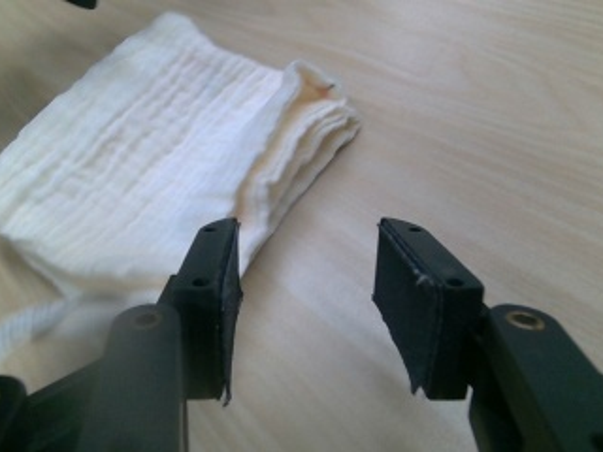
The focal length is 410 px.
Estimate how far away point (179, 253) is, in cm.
16.8
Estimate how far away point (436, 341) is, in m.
0.071
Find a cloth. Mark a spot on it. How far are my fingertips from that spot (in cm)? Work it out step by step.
Where the fingertips would meet: pixel (304, 249), depth ≈ 11.2 cm
Cloth: pixel (159, 159), depth ≈ 20.1 cm
Forward = object depth - fingertip depth = 20.1 - 11.2 = 8.9 cm
Right of the fingertips ≈ -6.4 cm
Down from the fingertips ≈ -3.9 cm
Distance = √(forward² + right² + down²) = √(8.9² + (-6.4)² + (-3.9)²) = 11.6 cm
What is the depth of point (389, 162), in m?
0.175
